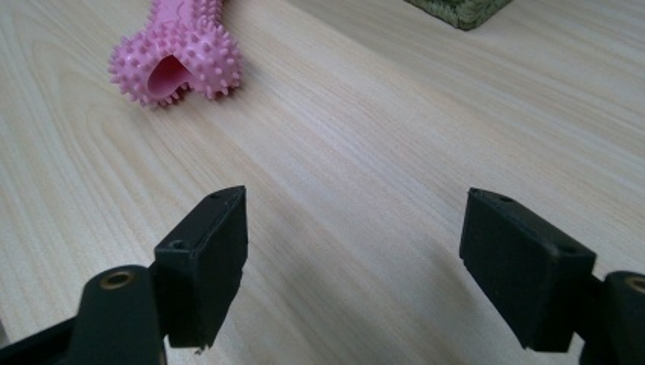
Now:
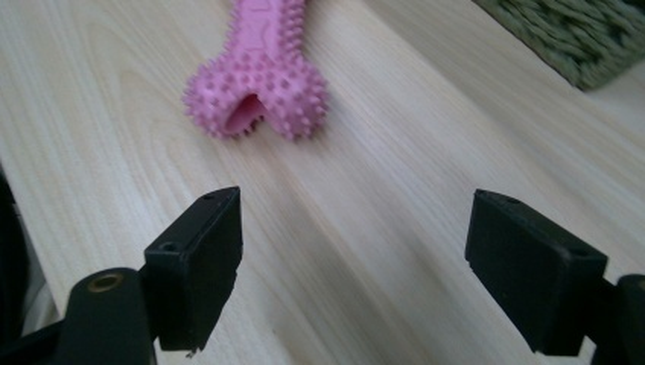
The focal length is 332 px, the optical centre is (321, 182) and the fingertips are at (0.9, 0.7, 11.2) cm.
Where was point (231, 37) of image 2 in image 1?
[151, 17]
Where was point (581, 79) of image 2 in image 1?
[459, 19]
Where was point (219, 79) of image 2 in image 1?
[138, 44]
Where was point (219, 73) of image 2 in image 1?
[138, 40]
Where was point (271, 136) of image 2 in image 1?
[198, 101]
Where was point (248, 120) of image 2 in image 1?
[174, 87]
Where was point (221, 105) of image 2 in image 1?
[141, 65]
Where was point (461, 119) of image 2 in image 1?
[365, 65]
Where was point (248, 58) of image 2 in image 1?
[165, 28]
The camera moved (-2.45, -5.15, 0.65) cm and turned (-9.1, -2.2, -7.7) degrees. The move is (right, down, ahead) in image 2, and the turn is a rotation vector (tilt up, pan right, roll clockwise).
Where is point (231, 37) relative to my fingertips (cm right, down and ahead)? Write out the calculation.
Match in image 1: (151, 17)
Lens distortion: small
Without the rotation = (151, 17) rotated by (9.1, 2.2, 7.7) degrees = (179, -74)
Shift in y = -74 - 37 = -111 px
Pixels from centre = -74 - 182 = -256 px
Depth = (focal length * move down - pixels from centre * move ahead) / shift = (332 * (-5.15) - (-256) * 0.65) / (-111) = (-1709.8 - (-166.4)) / (-111) = -1543.4 / (-111) = 13.9 cm
Right of the camera = (x - centre x) * depth / focal length = (231 - 321) * 13.9 / 332 = -3.8 cm
Down from the camera = (y - centre y) * depth / focal length = (37 - 182) * 13.9 / 332 = -6.1 cm
Offset = (right, down, depth) - fingertips = (-3.8, -6.1, 13.9) - (0.9, 0.7, 11.2) = (-4.7, -6.8, 2.7) cm
Would closing now pinch that exact spot? no
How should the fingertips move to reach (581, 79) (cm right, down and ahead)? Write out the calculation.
Match in image 1: (459, 19)
Lens distortion: small
Without the rotation = (459, 19) rotated by (9.1, 2.2, 7.7) degrees = (515, -32)
Shift in y = -32 - 79 = -111 px
Pixels from centre = -32 - 182 = -214 px
Depth = (focal length * move down - pixels from centre * move ahead) / shift = (332 * (-5.15) - (-214) * 0.65) / (-111) = (-1709.8 - (-139.1)) / (-111) = -1570.7 / (-111) = 14.2 cm
Right of the camera ≈ 11.3 cm
Down from the camera ≈ -4.4 cm
Offset = (right, down, depth) - fingertips = (11.3, -4.4, 14.2) - (0.9, 0.7, 11.2) = (10.4, -5.1, 3.0) cm
Would closing now pinch that exact spot? no
